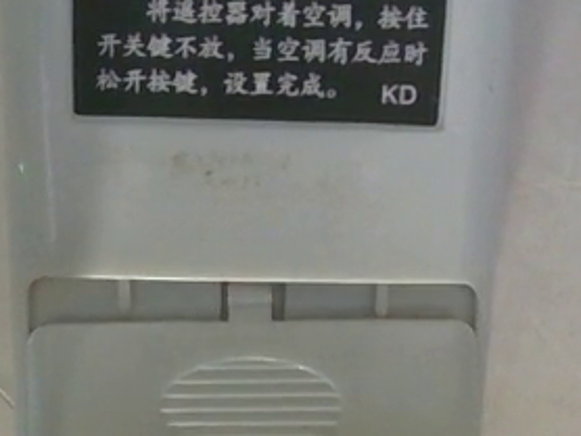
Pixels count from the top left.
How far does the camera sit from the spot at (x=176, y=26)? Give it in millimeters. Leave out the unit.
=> 79
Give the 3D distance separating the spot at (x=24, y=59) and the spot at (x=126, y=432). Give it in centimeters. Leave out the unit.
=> 4.0
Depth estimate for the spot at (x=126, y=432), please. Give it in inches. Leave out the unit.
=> 3.4
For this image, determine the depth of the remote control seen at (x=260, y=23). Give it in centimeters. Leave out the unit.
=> 8.0
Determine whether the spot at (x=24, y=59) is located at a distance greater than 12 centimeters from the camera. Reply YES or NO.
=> NO.
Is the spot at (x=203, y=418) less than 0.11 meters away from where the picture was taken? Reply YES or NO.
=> YES.
